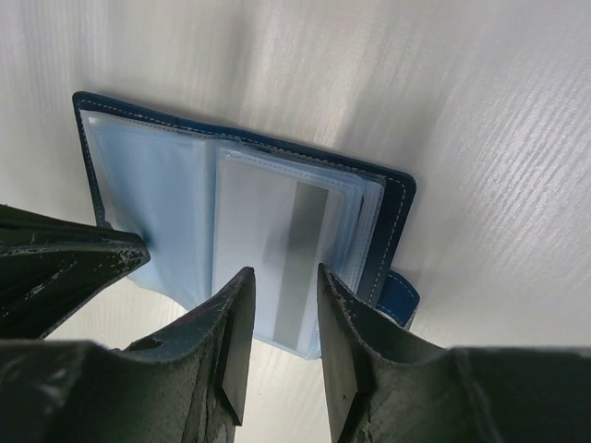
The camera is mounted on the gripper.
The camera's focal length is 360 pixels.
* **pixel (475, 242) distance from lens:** 13.6 cm.
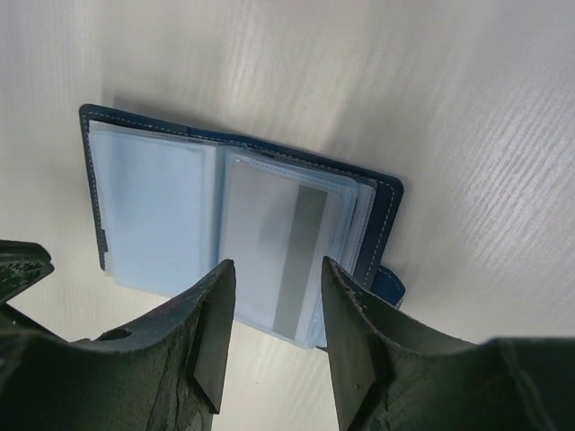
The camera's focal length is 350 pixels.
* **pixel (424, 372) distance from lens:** 4.5 cm.
